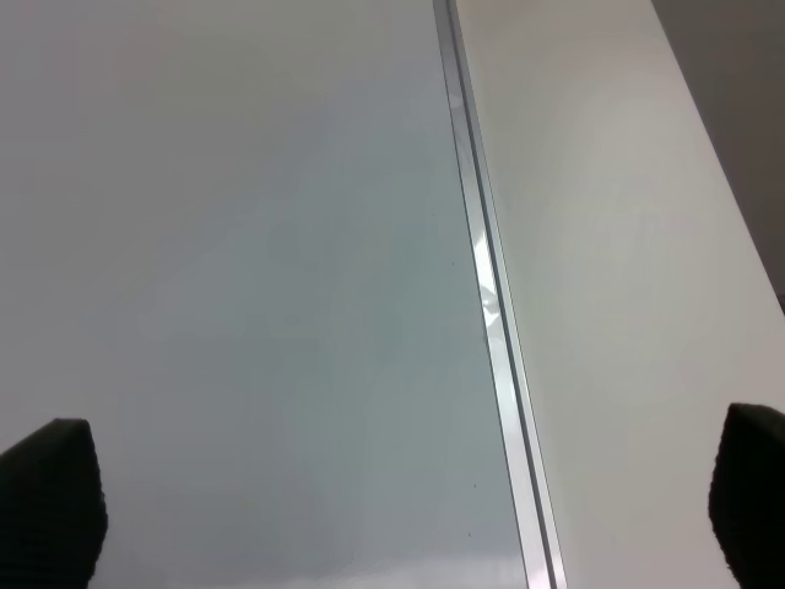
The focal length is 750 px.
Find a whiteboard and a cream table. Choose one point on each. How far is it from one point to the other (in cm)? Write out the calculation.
Whiteboard: at (245, 307), depth ≈ 42.5 cm
Cream table: at (612, 246), depth ≈ 46.4 cm
Difference across the image ≈ 22.3 cm
Depth difference = 46.4 - 42.5 = 3.9 cm
Distance = √(difference across the image² + depth difference²) = √(22.3² + 3.9²) = 22.6 cm
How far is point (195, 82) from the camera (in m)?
0.538
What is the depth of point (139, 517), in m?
0.352
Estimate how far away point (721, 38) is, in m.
0.744
